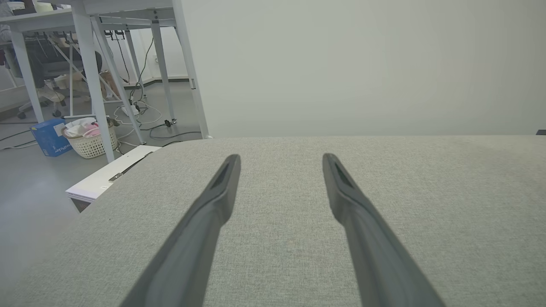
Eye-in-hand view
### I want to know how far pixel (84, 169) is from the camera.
Approx. 114.0 centimetres.

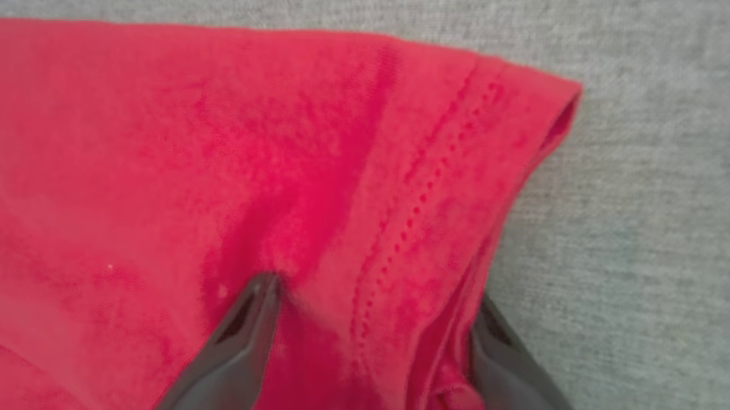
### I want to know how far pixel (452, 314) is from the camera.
Approx. 9.0 centimetres.

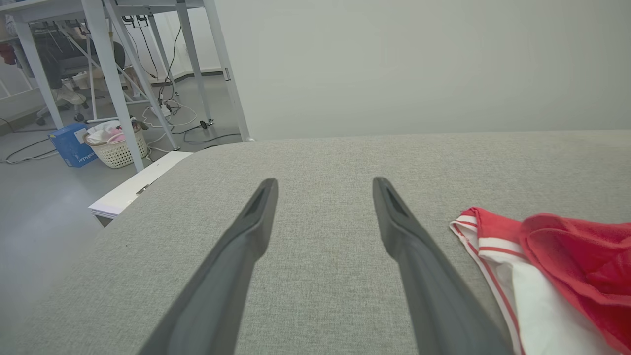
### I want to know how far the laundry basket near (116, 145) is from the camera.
Approx. 116.0 centimetres.

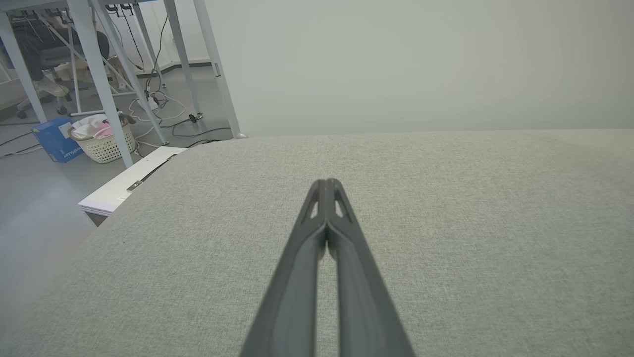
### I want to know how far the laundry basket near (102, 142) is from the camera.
Approx. 114.0 centimetres.

